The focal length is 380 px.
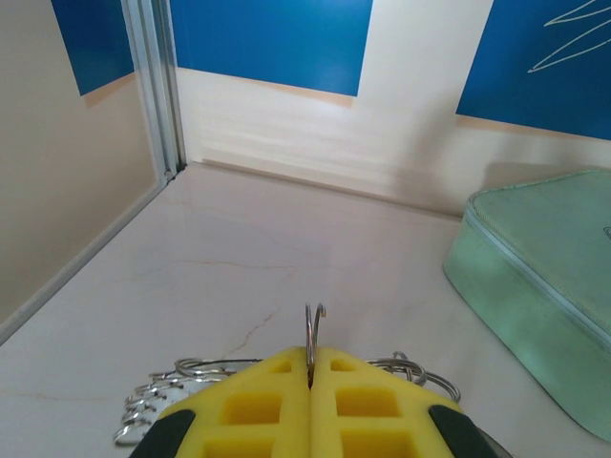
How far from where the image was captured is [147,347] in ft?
1.055

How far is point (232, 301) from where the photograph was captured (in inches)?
14.48

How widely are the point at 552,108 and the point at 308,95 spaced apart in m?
0.290

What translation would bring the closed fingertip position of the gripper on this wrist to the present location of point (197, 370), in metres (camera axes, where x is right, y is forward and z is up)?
(-0.091, 0.215, -0.082)

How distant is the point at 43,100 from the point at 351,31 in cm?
33.4

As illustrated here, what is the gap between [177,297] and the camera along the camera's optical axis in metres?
0.367

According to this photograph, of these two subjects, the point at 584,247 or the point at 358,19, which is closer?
the point at 584,247

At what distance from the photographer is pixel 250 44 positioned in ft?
1.542

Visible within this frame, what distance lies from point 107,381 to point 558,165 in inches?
21.38

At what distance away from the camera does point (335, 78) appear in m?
0.470

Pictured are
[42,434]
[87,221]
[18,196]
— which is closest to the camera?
[42,434]

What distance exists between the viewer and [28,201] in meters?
0.371

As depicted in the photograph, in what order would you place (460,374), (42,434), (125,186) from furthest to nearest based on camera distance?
(125,186) → (460,374) → (42,434)

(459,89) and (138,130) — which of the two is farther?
(138,130)

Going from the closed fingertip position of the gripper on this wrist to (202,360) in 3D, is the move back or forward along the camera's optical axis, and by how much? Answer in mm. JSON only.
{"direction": "forward", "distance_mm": 223}

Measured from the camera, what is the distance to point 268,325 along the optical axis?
349mm

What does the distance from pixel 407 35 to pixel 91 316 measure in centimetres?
43.9

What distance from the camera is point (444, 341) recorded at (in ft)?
1.152

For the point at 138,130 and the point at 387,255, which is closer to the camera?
the point at 387,255

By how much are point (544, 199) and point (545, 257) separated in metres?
0.102

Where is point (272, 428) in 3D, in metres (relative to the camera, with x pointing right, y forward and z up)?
(-0.005, 0.061, -0.033)

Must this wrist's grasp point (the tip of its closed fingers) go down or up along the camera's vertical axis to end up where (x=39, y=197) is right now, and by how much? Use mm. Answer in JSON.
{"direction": "up", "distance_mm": 67}

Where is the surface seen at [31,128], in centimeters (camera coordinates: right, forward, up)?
(-26.4, 35.7, 9.6)

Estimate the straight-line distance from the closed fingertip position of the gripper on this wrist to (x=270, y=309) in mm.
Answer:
277

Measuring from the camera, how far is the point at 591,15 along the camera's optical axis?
1.226 feet

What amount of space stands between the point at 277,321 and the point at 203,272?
0.326ft

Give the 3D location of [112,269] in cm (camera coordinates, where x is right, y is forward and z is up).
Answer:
(-20.1, 38.8, -4.3)
